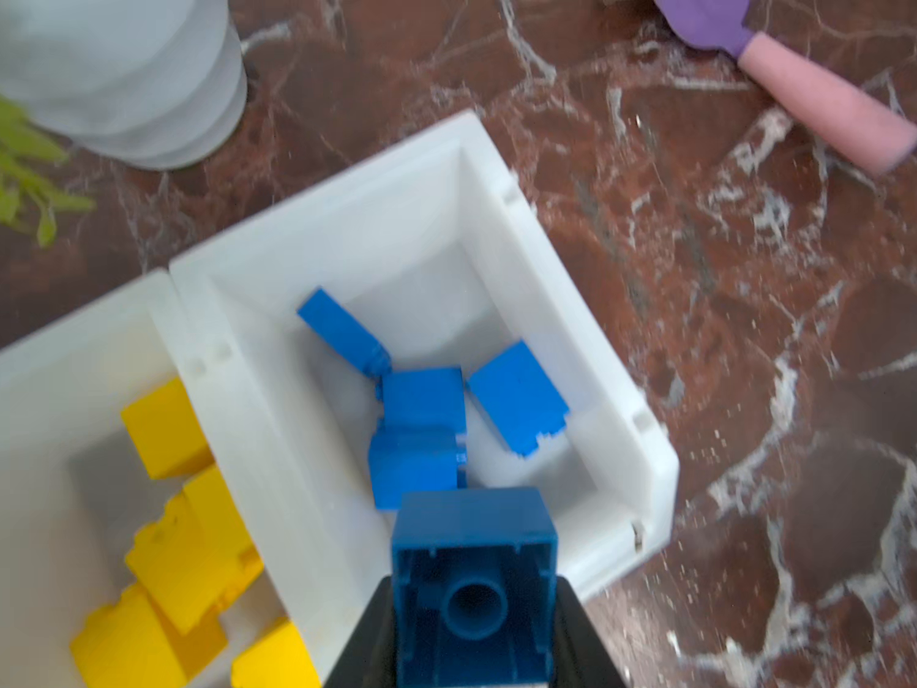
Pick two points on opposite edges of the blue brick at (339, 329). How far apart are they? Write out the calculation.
Physical size ≈ 4.7 cm
Edges: (308, 300), (386, 373)
Size in the image = sqrt((386 - 308)^2 + (373 - 300)^2) = 107 px
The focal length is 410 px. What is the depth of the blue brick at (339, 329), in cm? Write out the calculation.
Depth = focal length * physical size / size in the image = 410 * 4.7 / 107 = 18.0 cm
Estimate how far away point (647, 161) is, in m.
0.24
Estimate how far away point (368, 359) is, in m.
0.18
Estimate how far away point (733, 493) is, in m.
0.22
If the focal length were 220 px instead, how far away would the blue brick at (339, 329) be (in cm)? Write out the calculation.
Depth = focal length * physical size / size in the image = 220 * 4.7 / 107 = 9.7 cm
